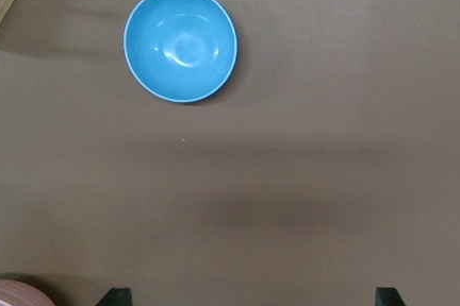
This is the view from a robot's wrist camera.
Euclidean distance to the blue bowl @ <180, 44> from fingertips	42.5 centimetres
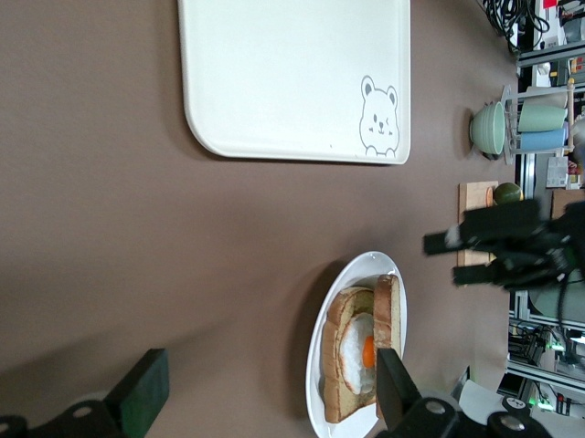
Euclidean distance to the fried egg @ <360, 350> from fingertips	25.7 centimetres
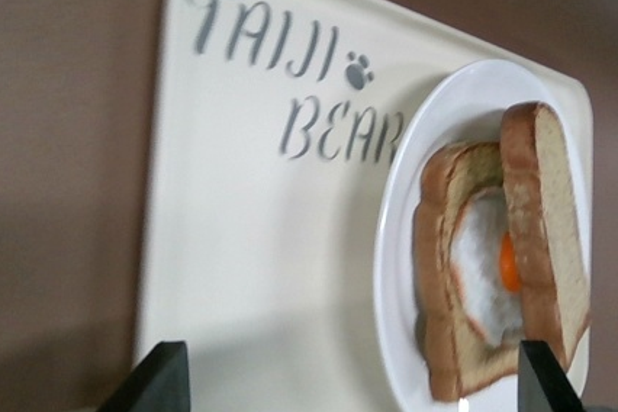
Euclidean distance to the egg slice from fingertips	16.0 centimetres
